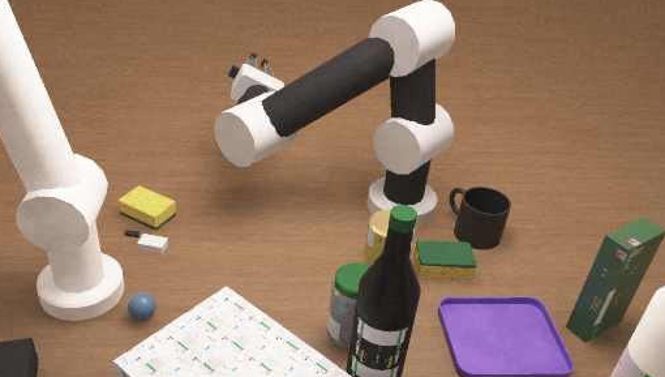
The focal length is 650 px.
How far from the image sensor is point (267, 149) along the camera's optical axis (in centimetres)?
109.5

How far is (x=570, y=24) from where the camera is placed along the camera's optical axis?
7.114 ft

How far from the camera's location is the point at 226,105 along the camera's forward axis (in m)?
1.549

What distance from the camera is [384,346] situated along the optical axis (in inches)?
32.03

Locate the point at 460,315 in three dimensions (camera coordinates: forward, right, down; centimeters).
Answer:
(103.7, 20.2, 20.0)

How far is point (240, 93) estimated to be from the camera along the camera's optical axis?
3.985 feet

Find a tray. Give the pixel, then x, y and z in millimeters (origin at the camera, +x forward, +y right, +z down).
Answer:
(503, 339), at (1001, 260, 230)

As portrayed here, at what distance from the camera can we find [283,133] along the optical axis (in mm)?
1103

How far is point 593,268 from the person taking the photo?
3.166ft

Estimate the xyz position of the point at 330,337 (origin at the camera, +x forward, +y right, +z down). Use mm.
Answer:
(964, -3, 221)

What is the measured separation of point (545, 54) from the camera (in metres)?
1.949
